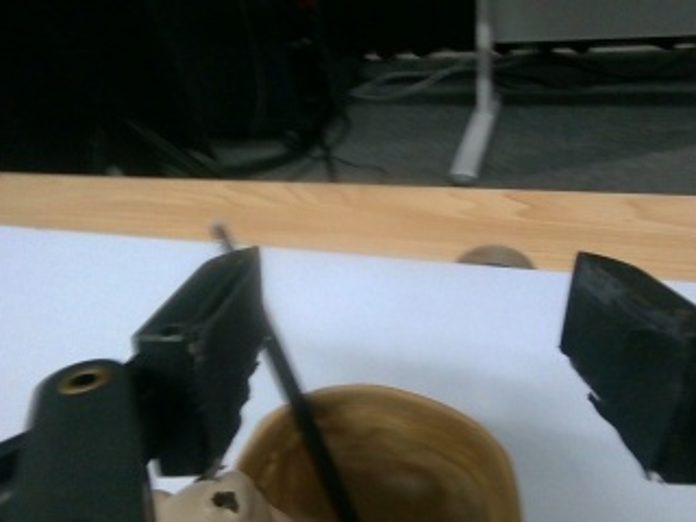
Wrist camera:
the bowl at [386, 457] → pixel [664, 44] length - 2049mm
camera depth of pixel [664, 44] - 1640mm
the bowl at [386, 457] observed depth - 149mm
